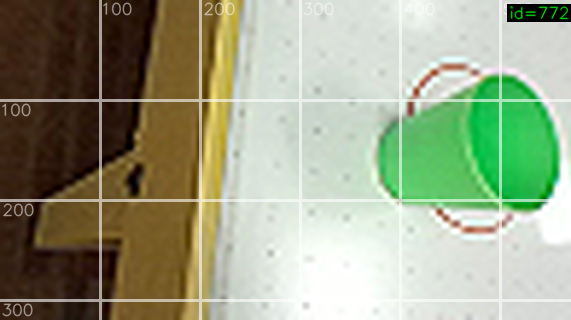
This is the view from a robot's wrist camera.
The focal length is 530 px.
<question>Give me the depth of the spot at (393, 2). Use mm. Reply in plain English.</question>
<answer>388 millimetres, roughly.</answer>
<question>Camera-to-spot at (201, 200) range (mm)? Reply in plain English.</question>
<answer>267 millimetres, roughly.</answer>
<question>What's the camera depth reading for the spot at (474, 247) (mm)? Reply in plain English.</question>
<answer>Maybe 388 millimetres.</answer>
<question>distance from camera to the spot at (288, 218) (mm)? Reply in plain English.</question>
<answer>316 millimetres from the camera.</answer>
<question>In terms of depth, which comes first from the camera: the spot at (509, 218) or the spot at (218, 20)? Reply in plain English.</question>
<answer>the spot at (218, 20)</answer>
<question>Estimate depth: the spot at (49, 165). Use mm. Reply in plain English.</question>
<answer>It's 955 millimetres away.</answer>
